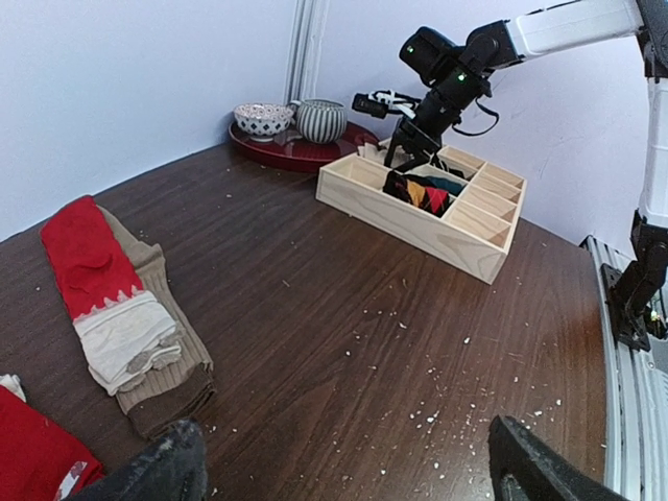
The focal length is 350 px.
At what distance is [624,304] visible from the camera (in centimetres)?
39.9

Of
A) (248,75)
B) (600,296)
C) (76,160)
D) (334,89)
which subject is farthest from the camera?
(334,89)

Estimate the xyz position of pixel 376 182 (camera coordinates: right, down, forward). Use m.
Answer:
(0.050, -0.120, 0.525)

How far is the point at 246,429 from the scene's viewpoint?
226 millimetres

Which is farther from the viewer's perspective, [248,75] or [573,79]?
[248,75]

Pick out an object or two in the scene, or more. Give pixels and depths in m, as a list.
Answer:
- beige cuff (127, 336): 0.238 m

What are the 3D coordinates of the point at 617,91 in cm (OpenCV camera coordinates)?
(50.0, -30.9, 45.5)

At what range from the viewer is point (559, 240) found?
0.55 metres

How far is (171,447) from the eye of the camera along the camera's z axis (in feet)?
0.24

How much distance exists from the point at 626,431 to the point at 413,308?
0.906ft

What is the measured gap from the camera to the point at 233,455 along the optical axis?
0.21 m

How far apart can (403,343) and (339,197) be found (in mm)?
231

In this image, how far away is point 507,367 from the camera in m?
0.31

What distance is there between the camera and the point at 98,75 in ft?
1.16

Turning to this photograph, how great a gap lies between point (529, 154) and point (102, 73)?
2.443 feet

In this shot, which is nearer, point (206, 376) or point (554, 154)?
point (206, 376)

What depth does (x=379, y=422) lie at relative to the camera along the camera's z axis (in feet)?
0.82

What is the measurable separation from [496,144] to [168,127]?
61.2 centimetres
